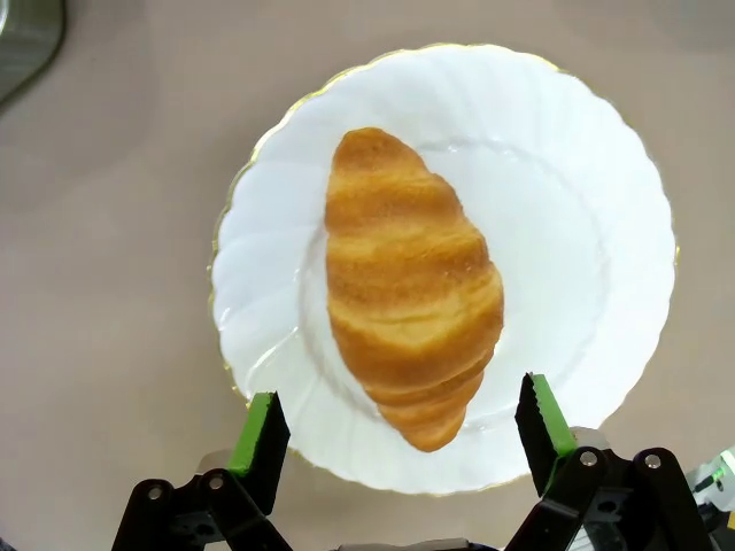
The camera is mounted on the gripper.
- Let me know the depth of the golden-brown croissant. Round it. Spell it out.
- Fourteen centimetres.
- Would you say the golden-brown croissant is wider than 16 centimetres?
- No.
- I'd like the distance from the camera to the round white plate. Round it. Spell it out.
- Sixteen centimetres.
